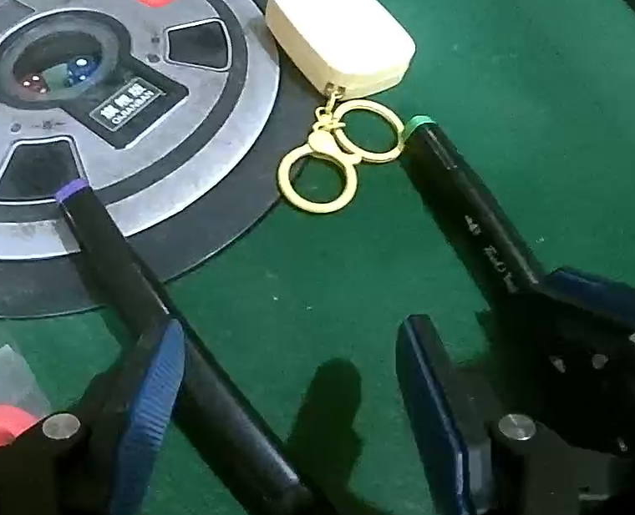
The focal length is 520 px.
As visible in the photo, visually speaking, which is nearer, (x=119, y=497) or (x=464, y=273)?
(x=119, y=497)

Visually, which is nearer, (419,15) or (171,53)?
(171,53)

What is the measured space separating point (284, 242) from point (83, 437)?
10.2 centimetres

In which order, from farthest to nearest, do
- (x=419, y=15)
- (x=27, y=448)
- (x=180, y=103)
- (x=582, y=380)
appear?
1. (x=419, y=15)
2. (x=180, y=103)
3. (x=582, y=380)
4. (x=27, y=448)

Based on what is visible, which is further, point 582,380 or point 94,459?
point 582,380

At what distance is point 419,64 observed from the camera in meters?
0.222

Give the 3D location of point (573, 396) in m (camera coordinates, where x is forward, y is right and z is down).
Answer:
(0.134, 0.075, 0.042)

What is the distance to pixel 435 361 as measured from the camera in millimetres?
101

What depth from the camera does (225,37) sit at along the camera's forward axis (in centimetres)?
20.8

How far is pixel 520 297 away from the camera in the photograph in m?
0.153

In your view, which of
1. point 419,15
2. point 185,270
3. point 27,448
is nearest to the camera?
point 27,448

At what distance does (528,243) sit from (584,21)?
20.5cm

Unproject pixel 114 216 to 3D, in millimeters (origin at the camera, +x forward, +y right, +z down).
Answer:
(158, -66, -13)

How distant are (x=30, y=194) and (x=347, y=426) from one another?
0.128 m

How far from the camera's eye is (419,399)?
101 mm

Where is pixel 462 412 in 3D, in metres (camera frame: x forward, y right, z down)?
(0.085, 0.025, 0.028)

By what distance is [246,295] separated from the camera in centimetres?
15.5

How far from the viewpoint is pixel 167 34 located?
20.4 cm

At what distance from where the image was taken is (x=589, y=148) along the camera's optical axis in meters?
0.218

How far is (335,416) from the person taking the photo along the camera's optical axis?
5.59 inches

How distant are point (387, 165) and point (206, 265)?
0.254 feet

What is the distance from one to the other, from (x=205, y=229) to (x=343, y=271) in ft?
0.153

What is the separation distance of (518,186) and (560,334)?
77 mm
